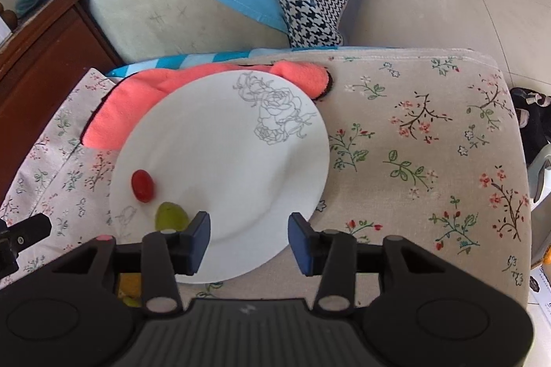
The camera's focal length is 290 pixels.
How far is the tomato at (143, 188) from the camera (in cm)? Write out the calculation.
Actual size ≈ 3.1 cm
Opposite edges: (137, 169), (148, 202)
Apparent size = √((148 − 137)² + (202 − 169)²) = 35 px
Depth = focal length × actual size / apparent size = 290 × 3.1 / 35 = 25.7 cm
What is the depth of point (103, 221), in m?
0.264
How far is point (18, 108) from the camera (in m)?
0.328
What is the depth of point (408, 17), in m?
0.811
